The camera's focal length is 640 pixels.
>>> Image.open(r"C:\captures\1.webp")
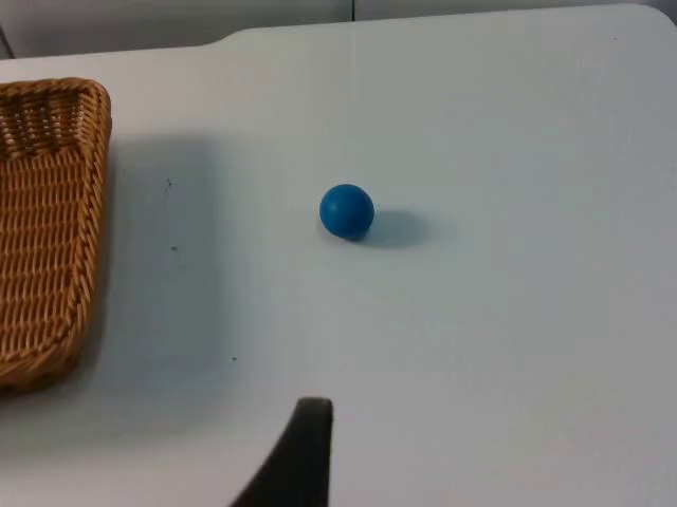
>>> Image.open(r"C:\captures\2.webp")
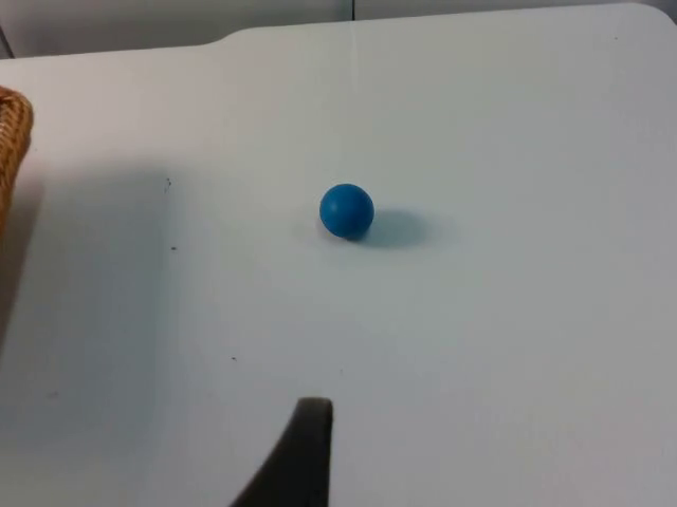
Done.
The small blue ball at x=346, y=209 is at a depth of 49.6 centimeters.
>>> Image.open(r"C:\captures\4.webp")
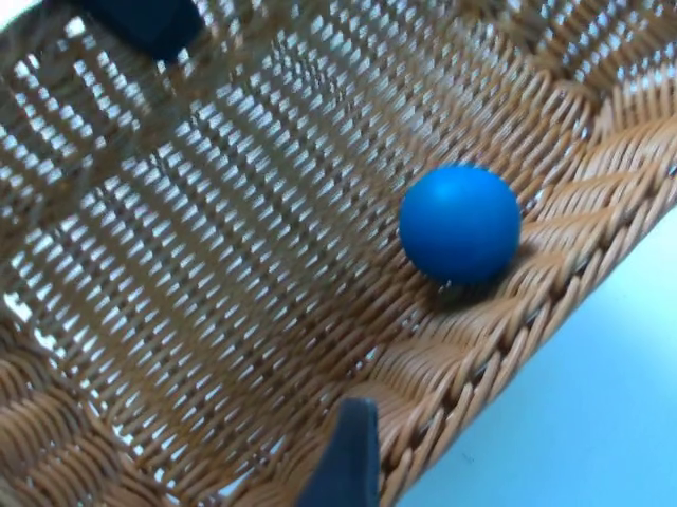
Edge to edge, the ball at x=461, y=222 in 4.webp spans 4.6 centimeters.
